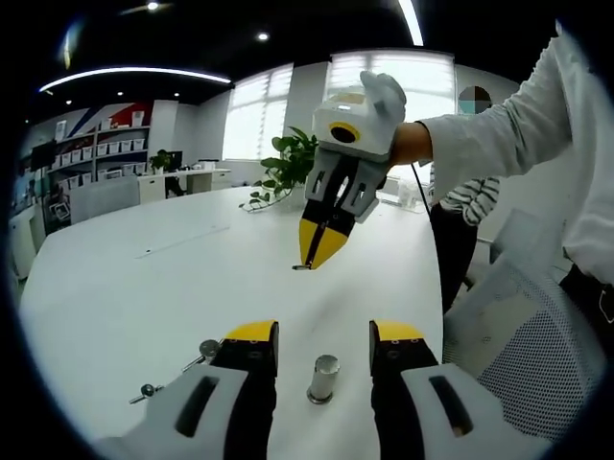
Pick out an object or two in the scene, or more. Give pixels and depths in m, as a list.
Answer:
- bare metal pin [324,378]: 0.128 m

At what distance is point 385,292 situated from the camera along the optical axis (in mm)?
344

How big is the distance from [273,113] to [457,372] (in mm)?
3610

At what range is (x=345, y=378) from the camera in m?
0.18

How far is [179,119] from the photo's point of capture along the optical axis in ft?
11.96

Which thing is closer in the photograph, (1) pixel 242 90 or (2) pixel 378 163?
(2) pixel 378 163

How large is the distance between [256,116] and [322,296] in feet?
12.24

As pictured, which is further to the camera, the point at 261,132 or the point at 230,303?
the point at 261,132

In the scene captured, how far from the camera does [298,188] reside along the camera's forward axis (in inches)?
32.19

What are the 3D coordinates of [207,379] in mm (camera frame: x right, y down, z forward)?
(-41, 53, 51)

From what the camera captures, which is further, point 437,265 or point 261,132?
point 261,132

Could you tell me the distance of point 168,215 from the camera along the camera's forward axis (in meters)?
0.60

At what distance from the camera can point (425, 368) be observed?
6.0cm

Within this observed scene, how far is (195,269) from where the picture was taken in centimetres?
32.9

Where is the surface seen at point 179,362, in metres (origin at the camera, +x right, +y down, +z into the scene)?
(-0.157, 0.144, 0.150)

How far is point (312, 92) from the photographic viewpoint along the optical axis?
94.71 inches

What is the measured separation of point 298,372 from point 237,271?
230 millimetres

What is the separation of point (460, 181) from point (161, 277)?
50.5cm
